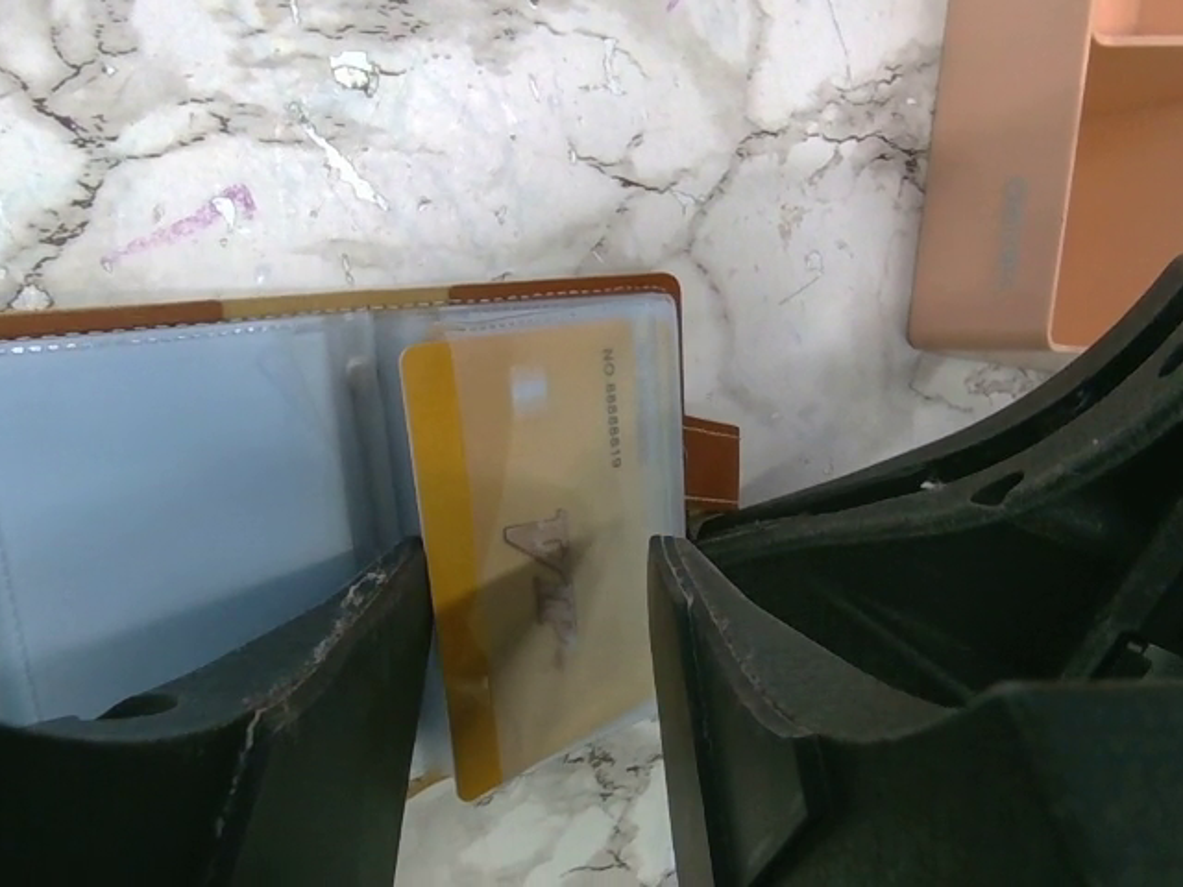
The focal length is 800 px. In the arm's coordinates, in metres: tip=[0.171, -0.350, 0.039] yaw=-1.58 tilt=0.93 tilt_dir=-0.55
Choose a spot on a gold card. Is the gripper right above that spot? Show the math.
Gold card: pixel (520, 398)
Where the gripper would land: (530, 548)
Offset right in the image ~ -0.002 m
Offset up in the image ~ 0.028 m
Image right, in the arm's axes = (cos(yaw), sin(yaw)) = (cos(-1.58), sin(-1.58)) = (-0.009, -1.000)
Image up, in the arm's axes = (-sin(yaw), cos(yaw)) = (1.000, -0.009)
Move = offset right * image right + offset up * image up = -0.002 * (-0.009, -1.000) + 0.028 * (1.000, -0.009) = (0.028, 0.002) m
New position = tip + move = (0.171, -0.350) + (0.028, 0.002) = (0.199, -0.348) m
Length of the move = sqrt(0.028**2 + 0.002**2) = 0.028 m
Lined up (within 0.02 m)? 0.028 >= 0.02, so no
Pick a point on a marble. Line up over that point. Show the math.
Marble: pixel (67, 152)
Where the gripper would land: (530, 548)
Offset right in the image ~ -0.071 m
Offset up in the image ~ 0.067 m
Image right, in the arm's axes = (cos(yaw), sin(yaw)) = (cos(-1.58), sin(-1.58)) = (-0.009, -1.000)
Image up, in the arm's axes = (-sin(yaw), cos(yaw)) = (1.000, -0.009)
Move = offset right * image right + offset up * image up = -0.071 * (-0.009, -1.000) + 0.067 * (1.000, -0.009) = (0.068, 0.070) m
New position = tip + move = (0.171, -0.350) + (0.068, 0.070) = (0.239, -0.280) m
Length of the move = sqrt(0.068**2 + 0.070**2) = 0.098 m
Already lined up (within 0.02 m)? 0.098 >= 0.02, so no
